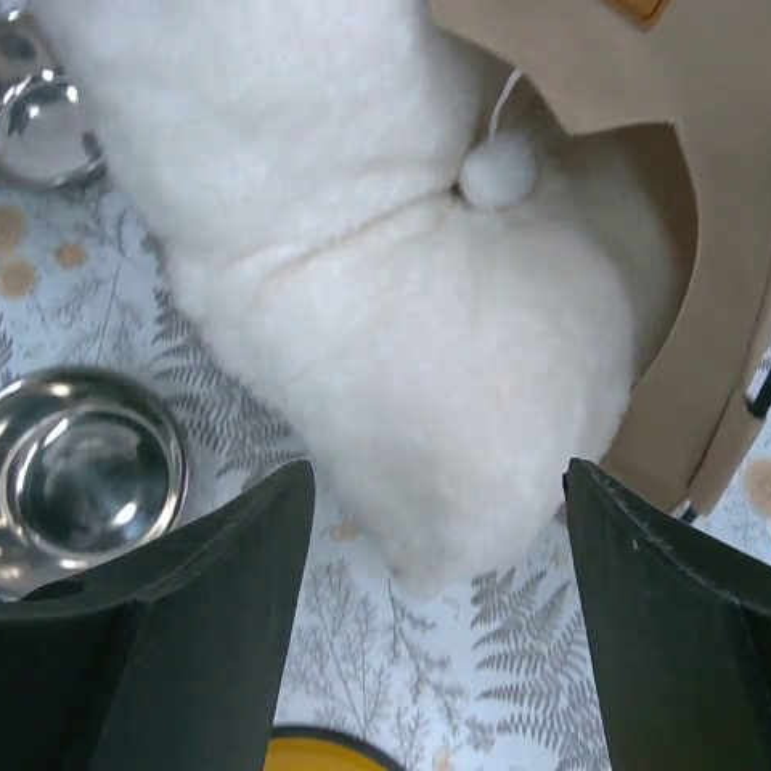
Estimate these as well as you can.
Which of the image's two halves, left or right, should you print if you want the steel bowl at [65, 474] in the print?
Answer:
Left
To push the steel bowl at [65, 474] off the nearer of the photo's left and right edges, which side of it do I poke, right or left?
Answer:
Right
